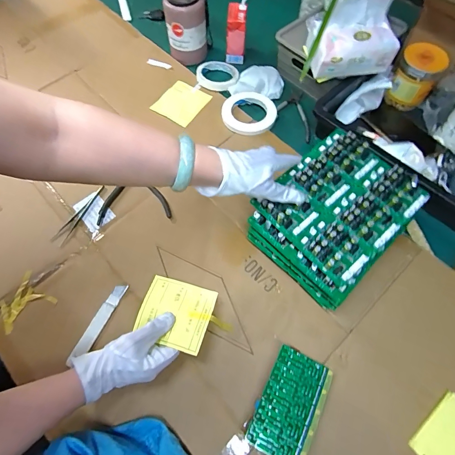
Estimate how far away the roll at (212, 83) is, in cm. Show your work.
Edge pixels: (196, 76), (239, 76)
Actual size ≈ 9.9 cm
Size in the image = 239 - 196 = 43 px
Focal length ≈ 320 px
Distance = focal length · actual size / size in the image = 320 · 9.9 / 43 = 73.7 cm
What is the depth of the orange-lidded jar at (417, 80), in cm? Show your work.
Edge pixels: (434, 44), (400, 110)
Actual size ≈ 15.6 cm
Size in the image = √((434 - 400)² + (110 - 44)²) = 74 px
Distance = focal length · actual size / size in the image = 320 · 15.6 / 74 = 67.5 cm
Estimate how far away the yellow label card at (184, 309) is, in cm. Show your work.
Edge pixels: (142, 302), (208, 325)
Actual size ≈ 10.3 cm
Size in the image = √((208 - 142)² + (325 - 302)²) = 70 px
Distance = focal length · actual size / size in the image = 320 · 10.3 / 70 = 47.1 cm
